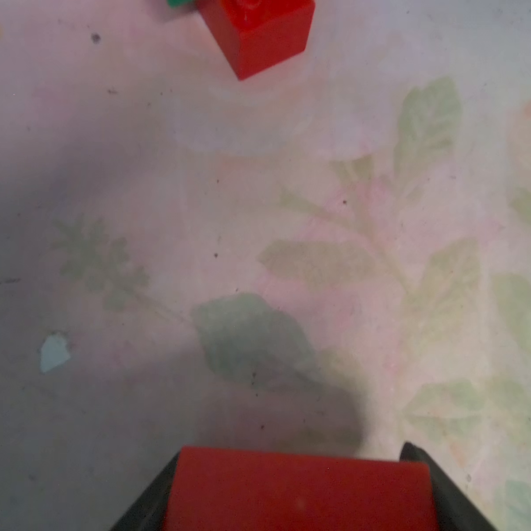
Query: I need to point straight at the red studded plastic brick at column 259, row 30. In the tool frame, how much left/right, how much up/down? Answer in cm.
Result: 1.3 left, 11.3 up
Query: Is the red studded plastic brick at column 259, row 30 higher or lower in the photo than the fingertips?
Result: higher
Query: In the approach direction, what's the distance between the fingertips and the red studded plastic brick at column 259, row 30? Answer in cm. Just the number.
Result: 6.0
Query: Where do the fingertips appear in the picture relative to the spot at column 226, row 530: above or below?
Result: above
